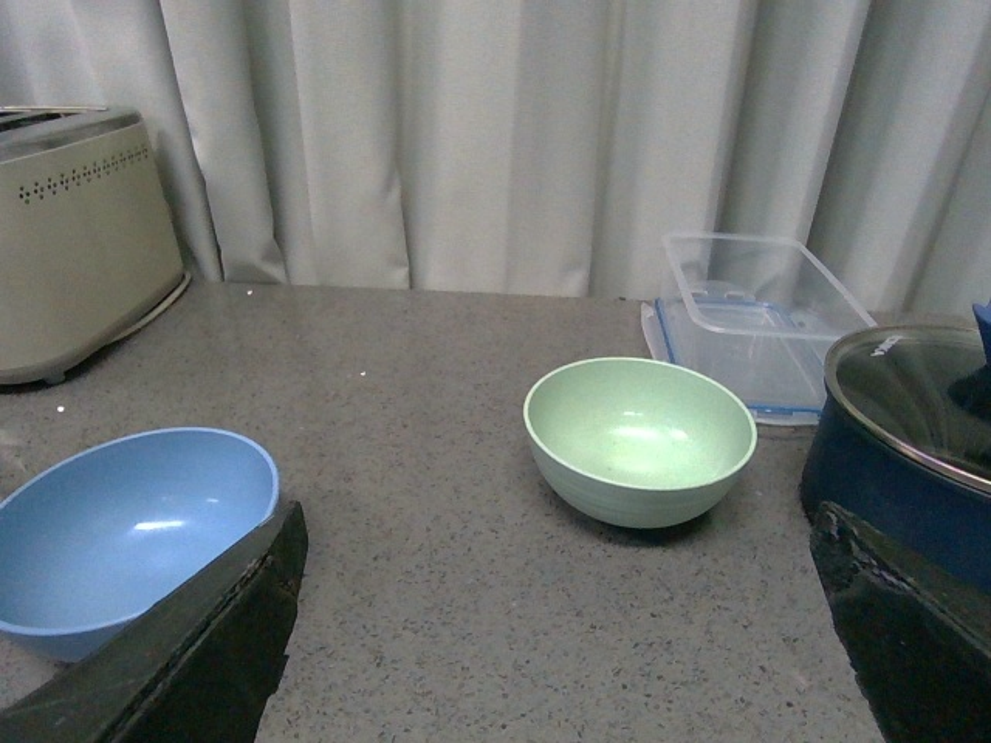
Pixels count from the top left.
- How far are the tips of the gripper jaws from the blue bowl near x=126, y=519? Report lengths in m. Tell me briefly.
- 0.342 m from the fingertips.
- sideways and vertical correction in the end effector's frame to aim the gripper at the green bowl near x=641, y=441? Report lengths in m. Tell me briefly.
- It's 0.091 m right and 0.179 m down.
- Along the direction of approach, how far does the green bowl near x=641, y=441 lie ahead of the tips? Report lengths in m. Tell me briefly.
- About 0.269 m.
